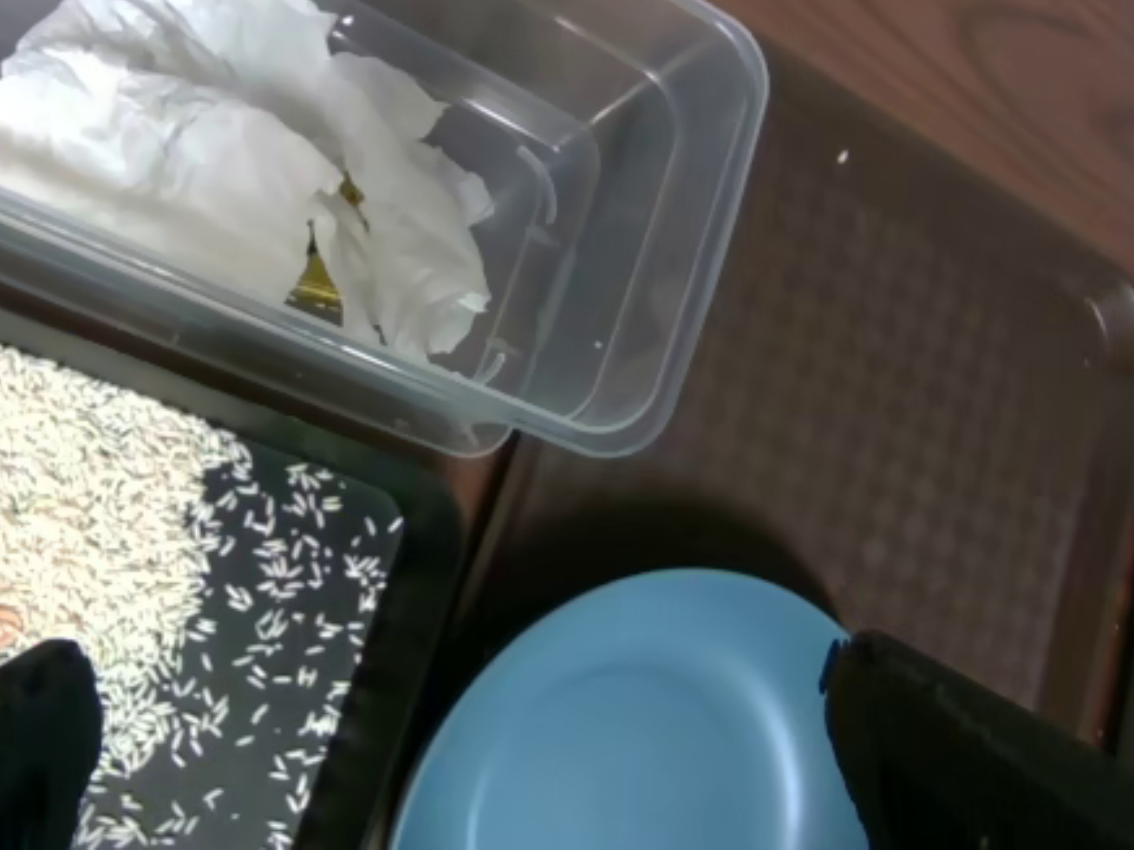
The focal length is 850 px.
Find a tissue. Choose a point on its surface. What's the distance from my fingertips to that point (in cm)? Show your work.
Where the fingertips would meet: at (448, 682), depth ~ 9.5 cm
Tissue: at (175, 118), depth ~ 22.1 cm
Forward = object depth - fingertip depth = 22.1 - 9.5 = 12.6 cm
Right of the fingertips ~ -7.3 cm
Down from the fingertips ~ -10.3 cm
Total distance = sqrt(forward**2 + right**2 + down**2) = sqrt(12.6**2 + (-7.3)**2 + (-10.3)**2) = 17.8 cm
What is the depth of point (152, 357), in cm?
27.6
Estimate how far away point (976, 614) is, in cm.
38.0
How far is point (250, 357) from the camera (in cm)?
28.5
